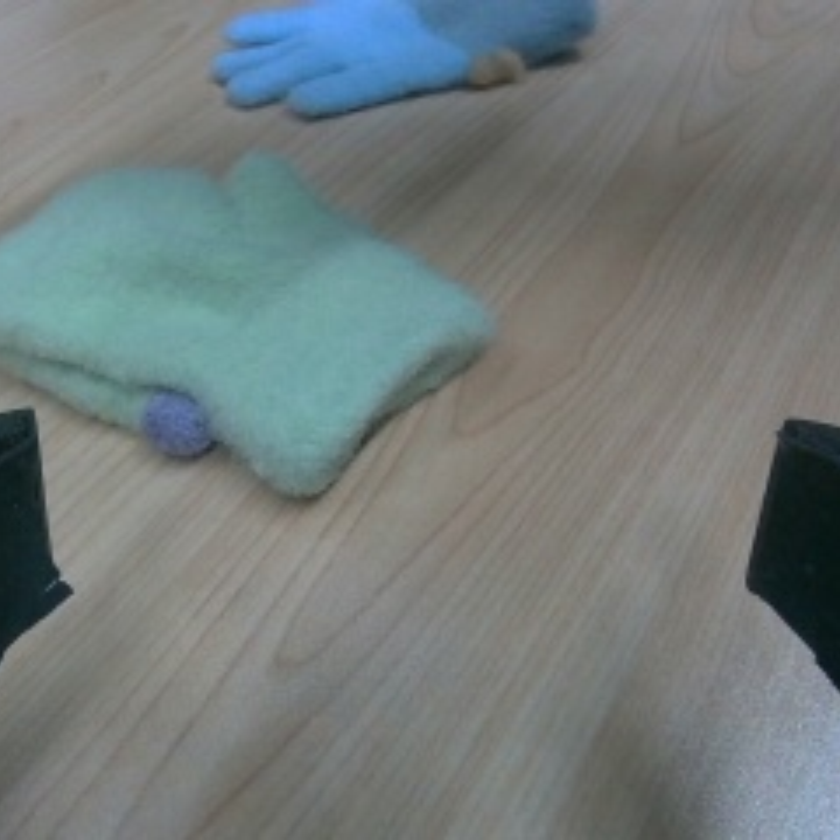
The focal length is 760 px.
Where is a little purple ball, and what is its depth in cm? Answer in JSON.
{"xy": [176, 421], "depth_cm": 15.5}
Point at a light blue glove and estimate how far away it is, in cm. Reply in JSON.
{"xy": [383, 43], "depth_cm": 26.8}
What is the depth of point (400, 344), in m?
0.152
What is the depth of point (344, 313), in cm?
15.9
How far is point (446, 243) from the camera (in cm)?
20.1
